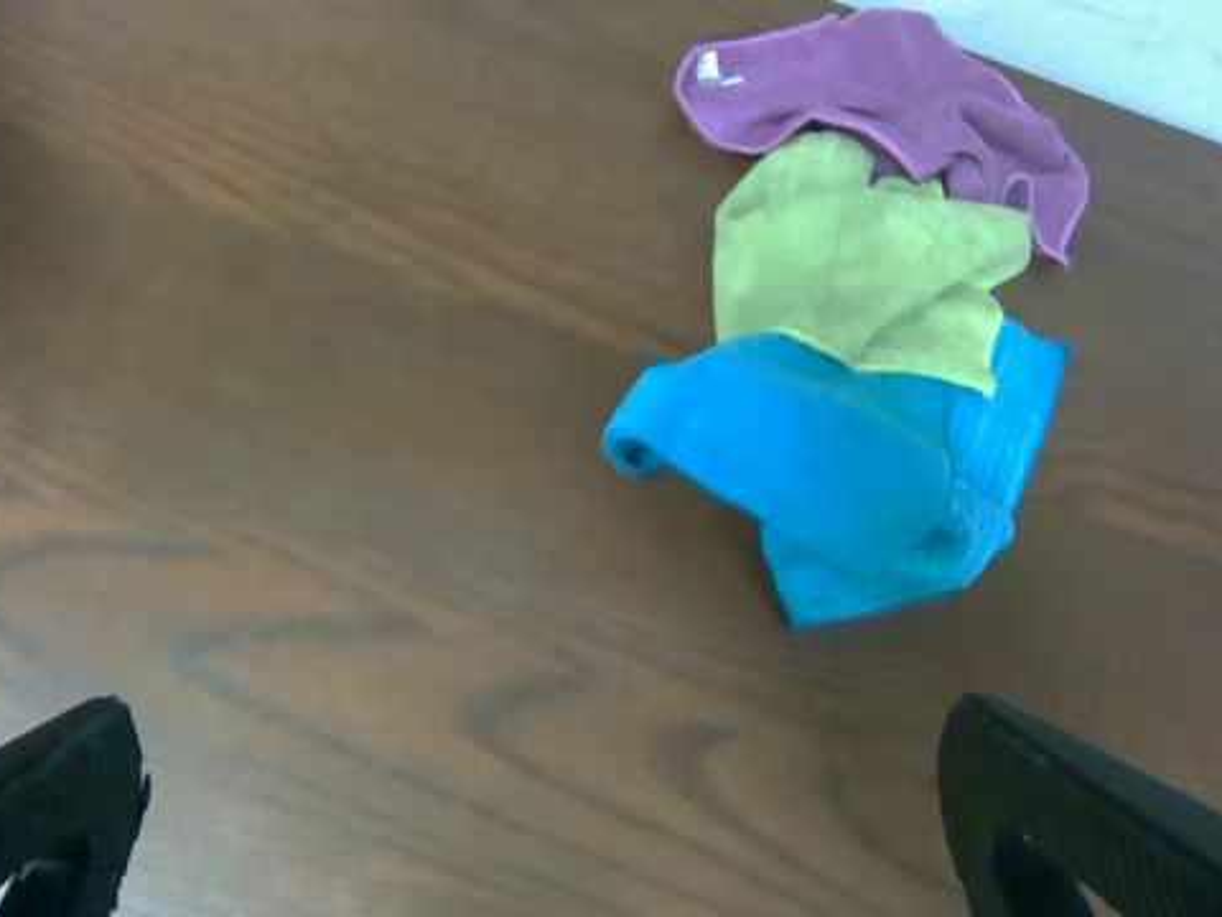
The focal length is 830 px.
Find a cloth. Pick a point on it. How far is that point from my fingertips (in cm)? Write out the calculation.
Where the fingertips would meet: pixel (525, 758), depth ≈ 9.5 cm
Cloth: pixel (866, 75), depth ≈ 55.1 cm
Ahead = object depth − fingertip depth = 55.1 − 9.5 = 45.6 cm
Right of the fingertips ≈ 22.8 cm
Down from the fingertips ≈ -29.0 cm
Distance = √(ahead² + right² + down²) = √(45.6² + 22.8² + (-29.0)²) = 58.7 cm
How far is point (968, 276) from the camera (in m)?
0.481
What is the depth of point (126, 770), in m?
0.095
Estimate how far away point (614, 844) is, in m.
0.372
